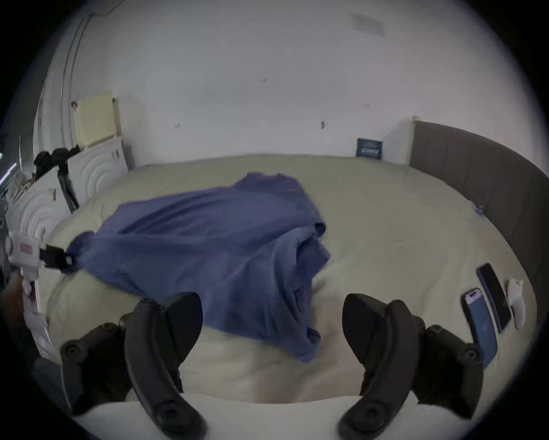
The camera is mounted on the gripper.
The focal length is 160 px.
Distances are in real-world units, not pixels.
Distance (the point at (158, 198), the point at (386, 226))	588 mm.
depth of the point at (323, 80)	667 mm.
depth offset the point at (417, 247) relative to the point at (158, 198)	-183 mm.
